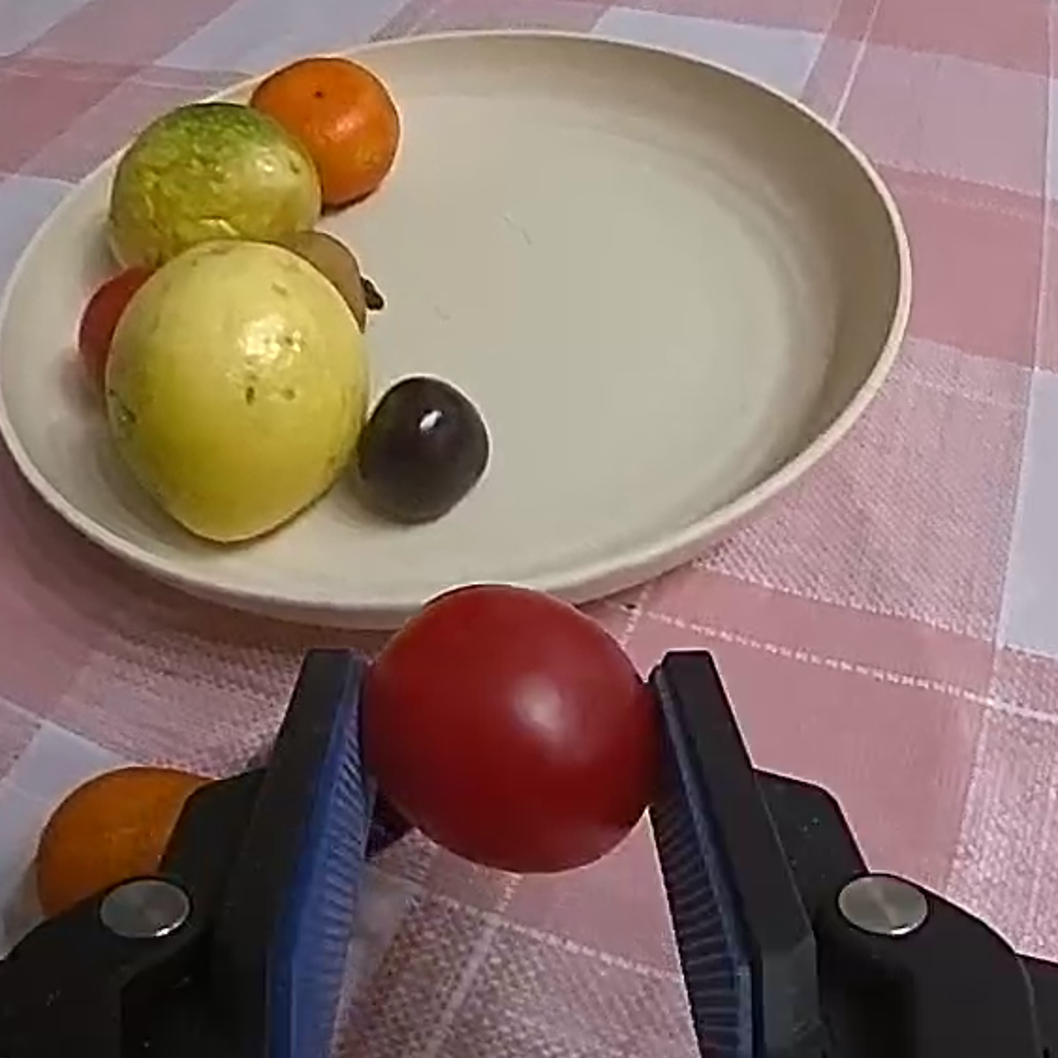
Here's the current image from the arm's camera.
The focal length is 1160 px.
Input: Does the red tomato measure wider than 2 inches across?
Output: no
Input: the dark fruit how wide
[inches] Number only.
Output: 0.9
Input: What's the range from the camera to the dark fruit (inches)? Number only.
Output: 8.4
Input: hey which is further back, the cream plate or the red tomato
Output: cream plate
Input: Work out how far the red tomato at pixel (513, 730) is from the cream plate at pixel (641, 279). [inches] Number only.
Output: 6.9
